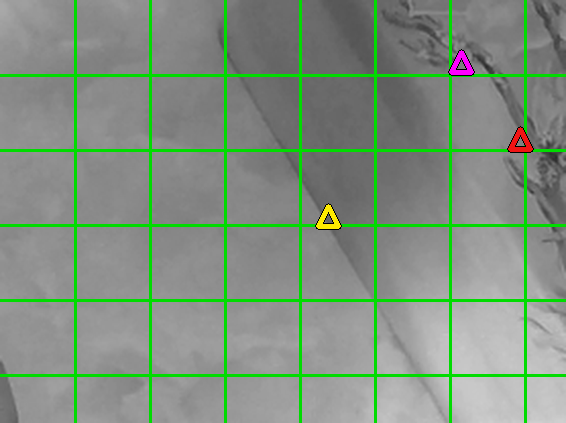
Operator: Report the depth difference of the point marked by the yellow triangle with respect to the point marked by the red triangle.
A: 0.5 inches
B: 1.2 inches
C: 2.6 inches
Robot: C
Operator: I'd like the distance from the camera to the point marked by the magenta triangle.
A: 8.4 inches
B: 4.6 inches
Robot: A
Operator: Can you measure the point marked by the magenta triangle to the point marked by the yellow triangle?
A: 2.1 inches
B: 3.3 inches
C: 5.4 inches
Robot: B
